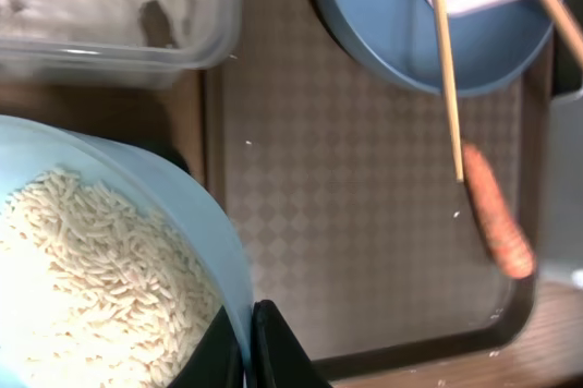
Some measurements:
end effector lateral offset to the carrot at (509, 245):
22 cm to the right.
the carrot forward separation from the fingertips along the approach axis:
17 cm.
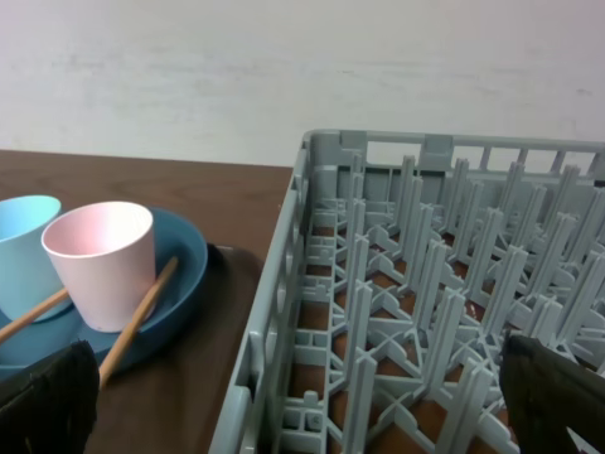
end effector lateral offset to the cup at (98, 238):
15 cm to the left.
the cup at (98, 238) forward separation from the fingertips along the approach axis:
22 cm.
